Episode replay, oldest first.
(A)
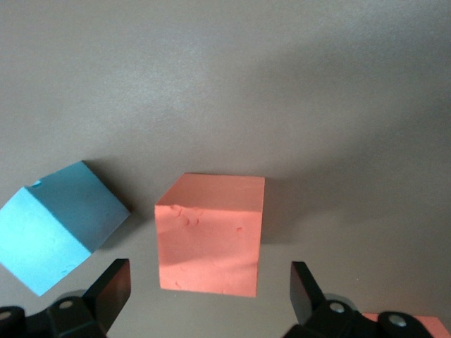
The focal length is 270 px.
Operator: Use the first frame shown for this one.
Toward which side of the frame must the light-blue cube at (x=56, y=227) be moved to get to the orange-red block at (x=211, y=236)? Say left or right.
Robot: Right.
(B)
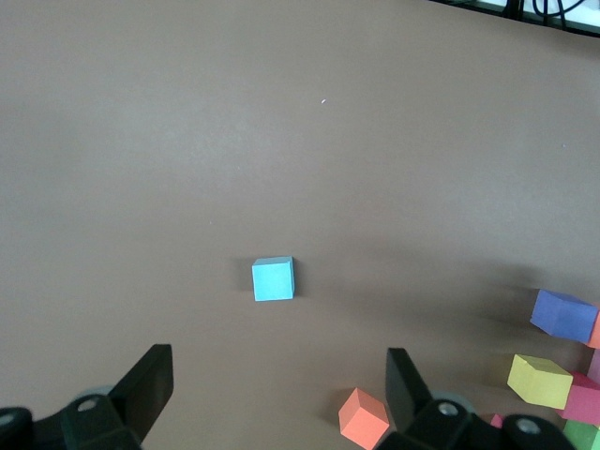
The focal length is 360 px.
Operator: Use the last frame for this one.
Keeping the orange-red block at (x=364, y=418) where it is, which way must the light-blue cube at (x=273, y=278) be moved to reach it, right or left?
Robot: Right.
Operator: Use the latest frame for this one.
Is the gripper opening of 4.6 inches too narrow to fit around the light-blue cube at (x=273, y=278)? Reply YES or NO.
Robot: NO.
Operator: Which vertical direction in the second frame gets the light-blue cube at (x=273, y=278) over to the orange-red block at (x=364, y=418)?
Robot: Down.
